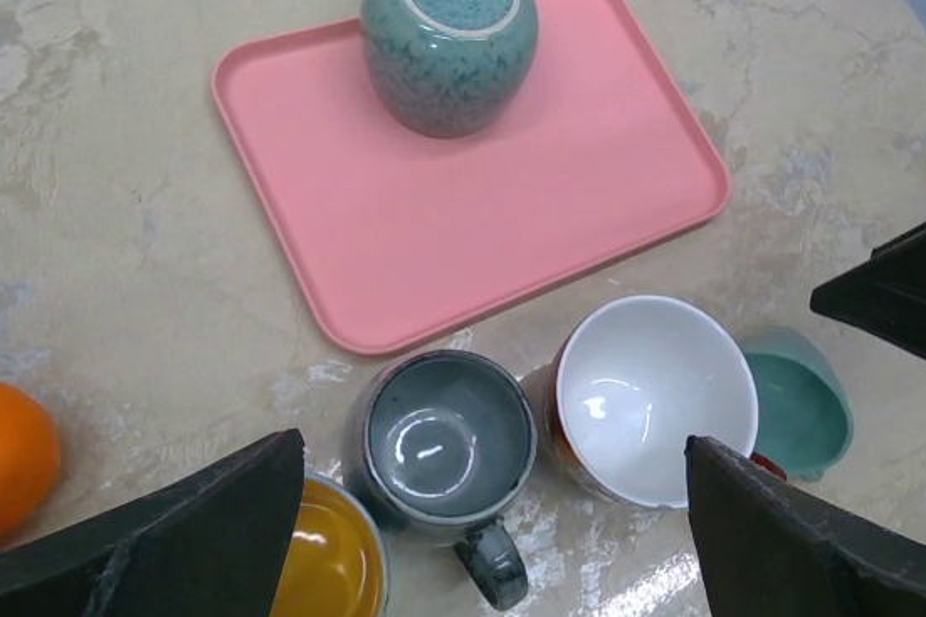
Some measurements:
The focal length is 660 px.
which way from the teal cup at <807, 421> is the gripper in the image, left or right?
left
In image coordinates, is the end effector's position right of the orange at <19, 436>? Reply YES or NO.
YES
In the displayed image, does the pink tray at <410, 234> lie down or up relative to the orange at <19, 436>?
up
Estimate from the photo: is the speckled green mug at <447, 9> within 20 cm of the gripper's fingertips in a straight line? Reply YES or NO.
NO
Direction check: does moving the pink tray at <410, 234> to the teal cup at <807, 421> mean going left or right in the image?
right
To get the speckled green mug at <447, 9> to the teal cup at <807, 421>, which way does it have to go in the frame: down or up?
down
